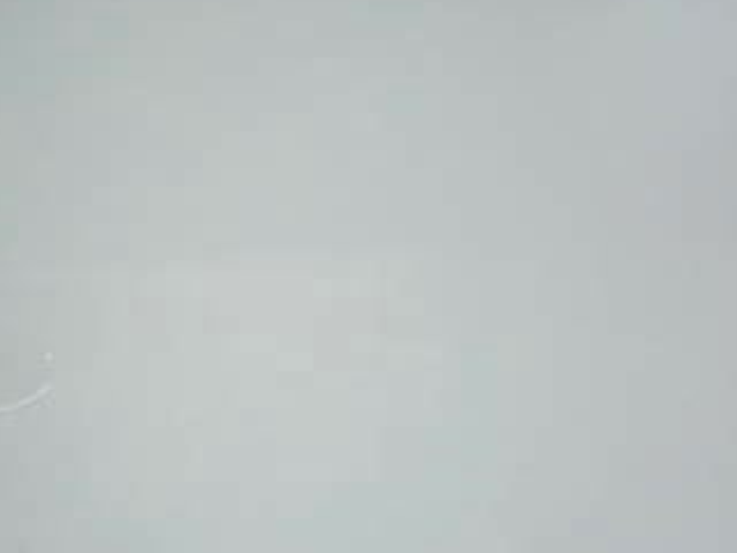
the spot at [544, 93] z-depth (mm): 433
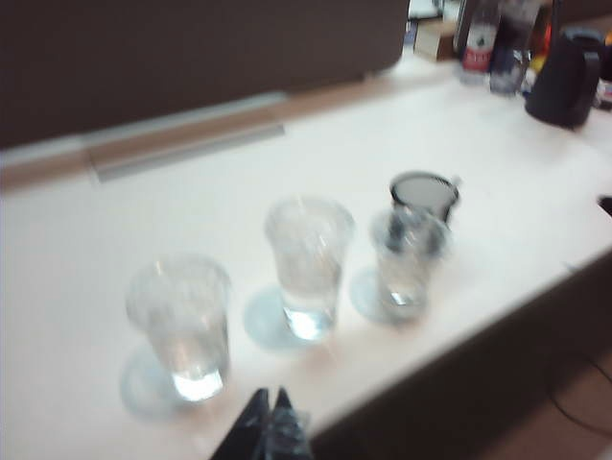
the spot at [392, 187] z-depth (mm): 607
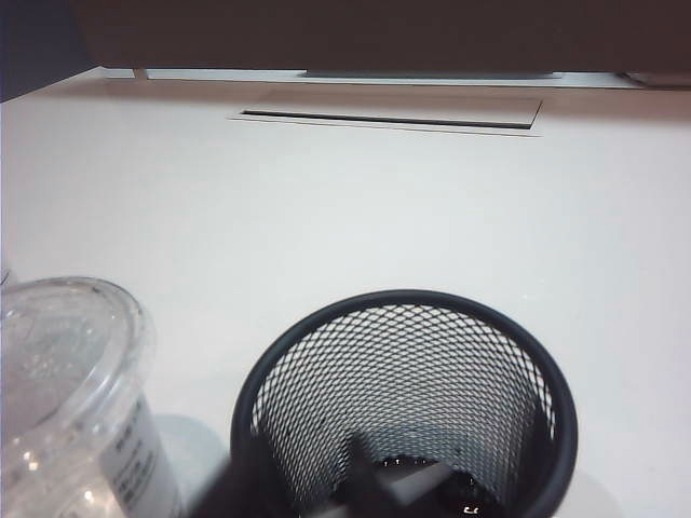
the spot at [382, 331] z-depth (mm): 174
